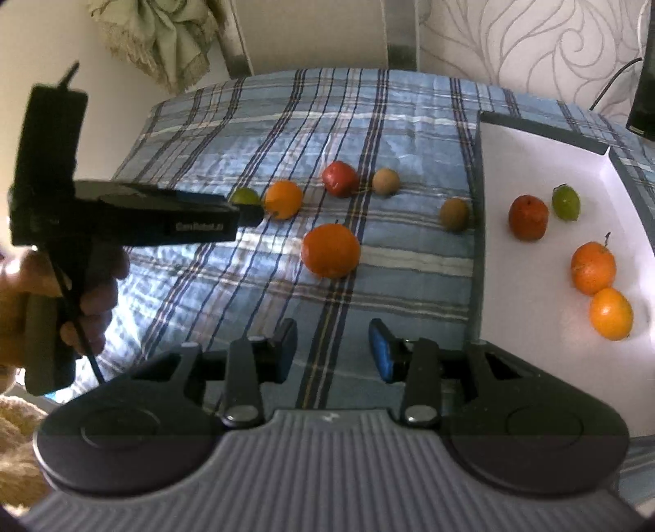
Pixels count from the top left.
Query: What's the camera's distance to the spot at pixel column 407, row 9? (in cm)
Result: 37.4 centimeters
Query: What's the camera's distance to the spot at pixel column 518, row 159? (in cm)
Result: 26.8 centimeters
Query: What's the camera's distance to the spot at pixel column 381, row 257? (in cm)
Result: 22.1 centimeters
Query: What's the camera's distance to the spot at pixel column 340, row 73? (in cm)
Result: 40.3 centimeters
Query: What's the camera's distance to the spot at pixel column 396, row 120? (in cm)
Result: 34.7 centimeters
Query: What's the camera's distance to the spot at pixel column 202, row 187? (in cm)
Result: 31.3 centimeters
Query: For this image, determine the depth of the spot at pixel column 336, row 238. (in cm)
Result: 19.9 centimeters
